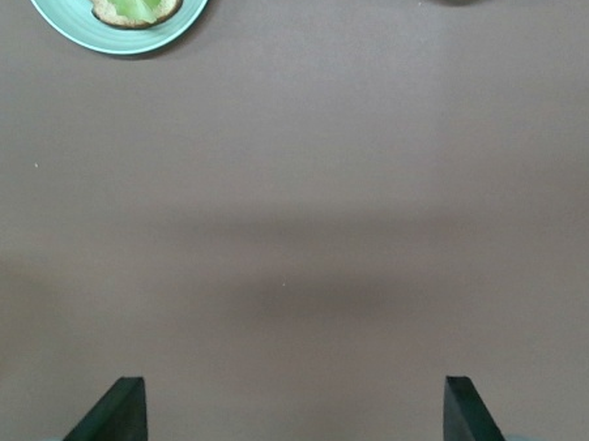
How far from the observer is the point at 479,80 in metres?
0.514

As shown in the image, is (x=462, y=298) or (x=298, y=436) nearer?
(x=462, y=298)

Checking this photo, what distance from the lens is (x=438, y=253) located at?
557mm

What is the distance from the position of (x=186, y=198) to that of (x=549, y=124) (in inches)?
15.77

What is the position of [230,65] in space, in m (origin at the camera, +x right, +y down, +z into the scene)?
(-0.067, -0.163, 0.530)

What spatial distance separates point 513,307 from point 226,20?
0.446 meters

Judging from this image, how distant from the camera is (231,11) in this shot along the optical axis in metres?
0.518

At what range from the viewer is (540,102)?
1.689ft

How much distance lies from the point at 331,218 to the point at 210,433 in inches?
11.85

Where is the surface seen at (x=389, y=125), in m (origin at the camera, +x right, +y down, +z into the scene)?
(0.102, -0.101, 0.530)

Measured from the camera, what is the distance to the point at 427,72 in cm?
51.6

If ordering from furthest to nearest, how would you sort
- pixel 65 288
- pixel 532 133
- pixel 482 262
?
pixel 65 288 > pixel 482 262 > pixel 532 133

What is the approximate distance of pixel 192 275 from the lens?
1.909ft

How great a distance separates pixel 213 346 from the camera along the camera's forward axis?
1.965 feet

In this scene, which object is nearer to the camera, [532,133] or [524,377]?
[532,133]

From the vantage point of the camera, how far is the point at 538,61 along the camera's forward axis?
19.94 inches

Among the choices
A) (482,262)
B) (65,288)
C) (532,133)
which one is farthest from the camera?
(65,288)

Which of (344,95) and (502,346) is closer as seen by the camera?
(344,95)

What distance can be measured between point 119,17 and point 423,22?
12.13 inches

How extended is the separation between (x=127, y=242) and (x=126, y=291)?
2.30 inches

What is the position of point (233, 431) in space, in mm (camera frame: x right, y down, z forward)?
(-72, 252, 621)

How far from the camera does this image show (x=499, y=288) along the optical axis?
56.1 cm

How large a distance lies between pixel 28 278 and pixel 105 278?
0.089 m
